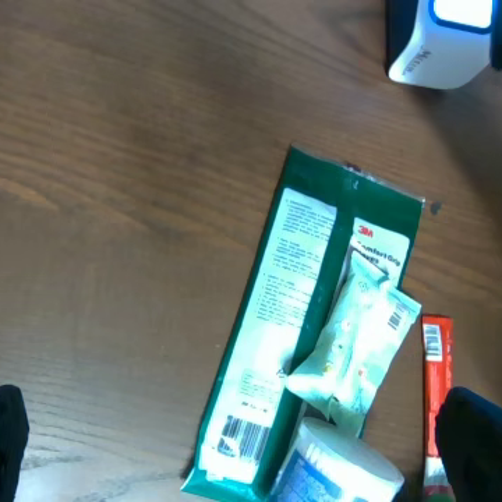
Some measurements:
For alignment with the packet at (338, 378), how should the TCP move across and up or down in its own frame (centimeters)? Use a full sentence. Aligning the claw with the packet at (338, 378) in the gripper frame takes 8.7 cm right and 17.1 cm down.
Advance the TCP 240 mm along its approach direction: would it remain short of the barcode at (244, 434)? No.
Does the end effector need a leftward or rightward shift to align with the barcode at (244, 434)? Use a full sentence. Relative to the gripper, the barcode at (244, 434) is on the right.
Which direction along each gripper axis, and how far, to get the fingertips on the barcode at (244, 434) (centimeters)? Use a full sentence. Using the gripper's own axes, the move from the fingertips to the barcode at (244, 434) is 1.4 cm right, 21.6 cm down and 18.8 cm forward.
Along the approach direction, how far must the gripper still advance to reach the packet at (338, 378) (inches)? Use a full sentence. The fingertips would draw even with the packet at (338, 378) after a forward move of 8.0 in.
